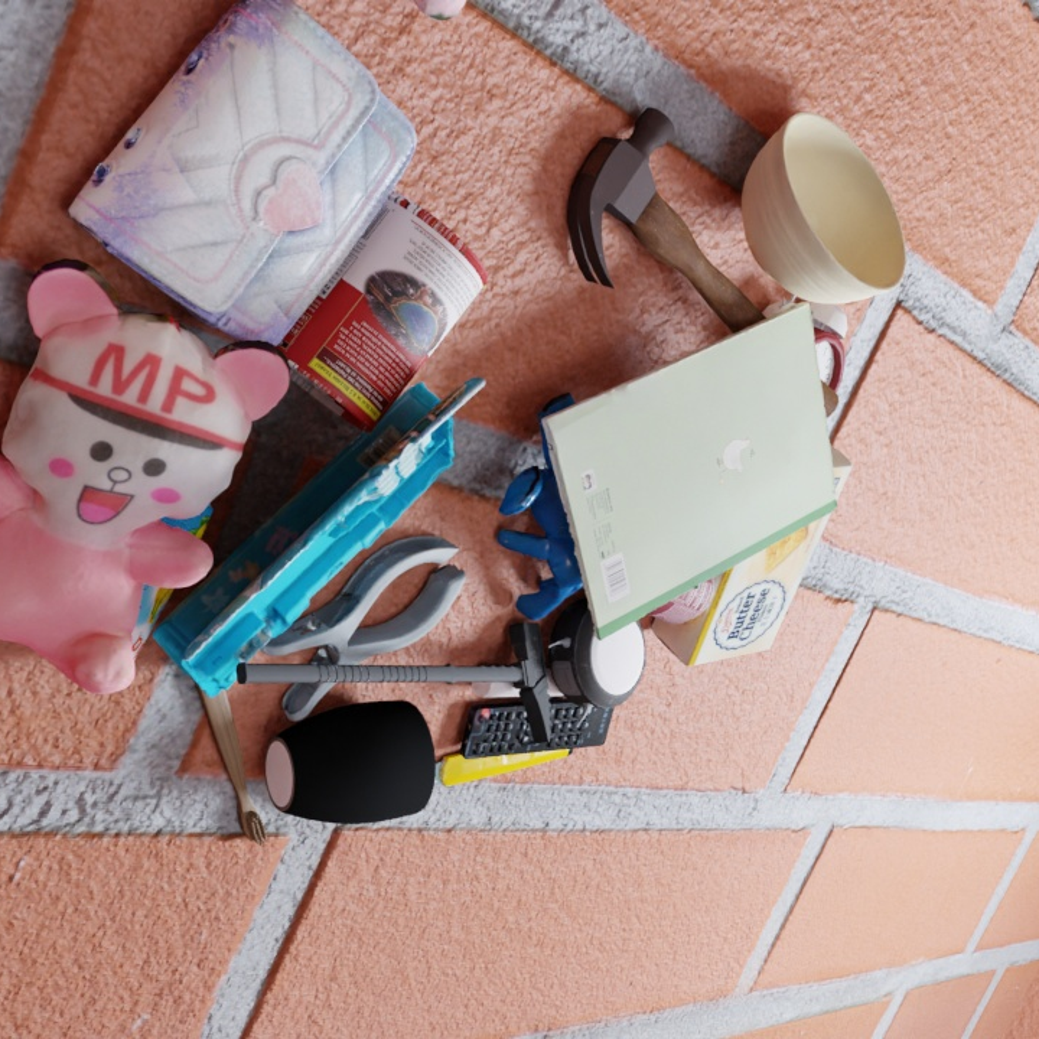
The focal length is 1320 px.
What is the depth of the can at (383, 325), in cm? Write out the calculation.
Edge pixels: (449, 228), (321, 400)
Real span parallel to the image plane ~ 12.7 cm
Span in pixels = sqrt((449 - 321)**2 + (400 - 228)**2) = 214 px
Distance from the camera = focal length * real span / span in pixels = 1320 * 12.7 / 214 = 78.3 cm
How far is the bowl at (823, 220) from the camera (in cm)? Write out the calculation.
Edge pixels: (819, 115), (819, 304)
Real span parallel to the image plane ~ 14.5 cm
Span in pixels = 304 - 115 = 189 px
Distance from the camera = focal length * real span / span in pixels = 1320 * 14.5 / 189 = 101.3 cm
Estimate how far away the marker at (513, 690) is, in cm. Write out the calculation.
Edge pixels: (472, 689), (556, 686)
Real span parallel to the image plane ~ 7.0 cm
Span in pixels = sqrt((556 - 472)**2 + (689 - 686)**2) = 84 px
Distance from the camera = focal length * real span / span in pixels = 1320 * 7.0 / 84 = 110.0 cm
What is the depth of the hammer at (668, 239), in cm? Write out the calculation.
Edge pixels: (607, 137), (828, 414)
Real span parallel to the image plane ~ 26.7 cm
Span in pixels = sqrt((828 - 607)**2 + (414 - 137)**2) = 354 px
Distance from the camera = focal length * real span / span in pixels = 1320 * 26.7 / 354 = 99.6 cm
